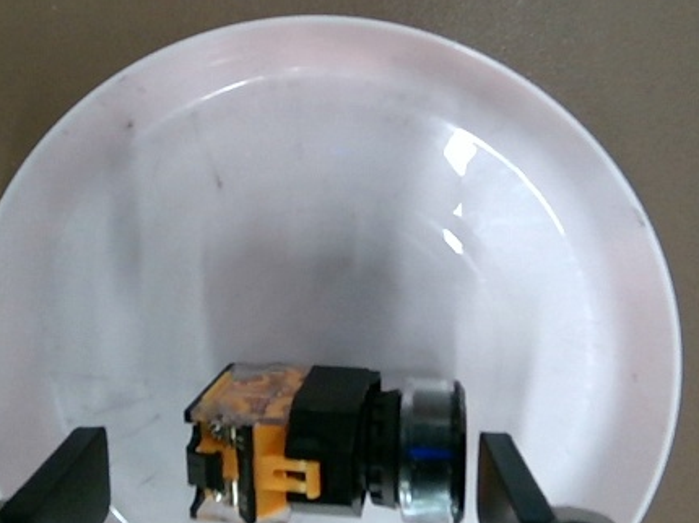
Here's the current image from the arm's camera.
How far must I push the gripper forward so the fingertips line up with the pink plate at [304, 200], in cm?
Approximately 1.5cm.

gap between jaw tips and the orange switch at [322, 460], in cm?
Approximately 1.9cm.

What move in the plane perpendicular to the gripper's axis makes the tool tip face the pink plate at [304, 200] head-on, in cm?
Right by 0.1cm; up by 6.3cm.

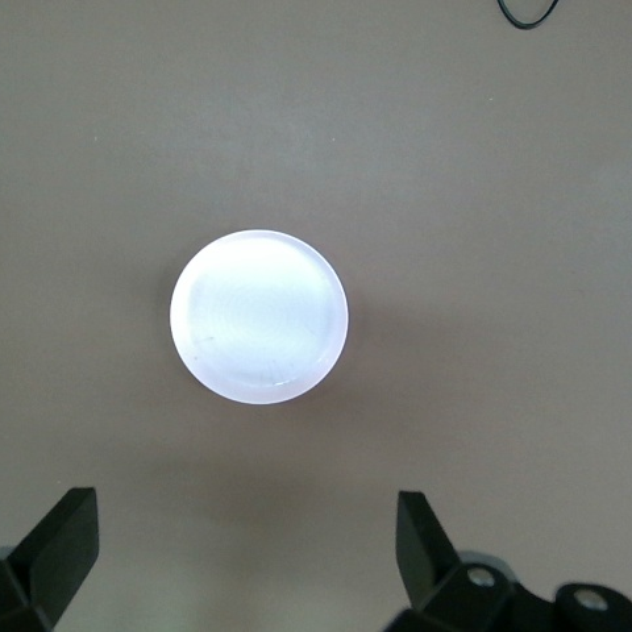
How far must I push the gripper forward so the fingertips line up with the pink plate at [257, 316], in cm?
Approximately 38.7cm.

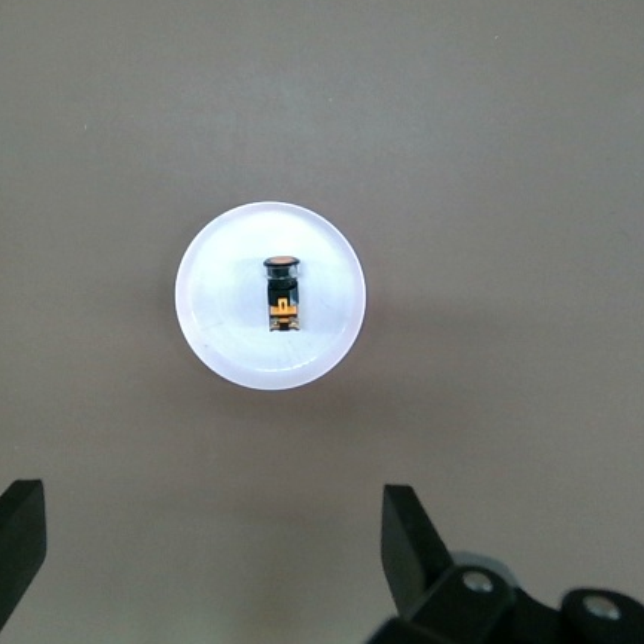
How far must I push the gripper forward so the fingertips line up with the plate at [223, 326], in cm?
Approximately 42.0cm.

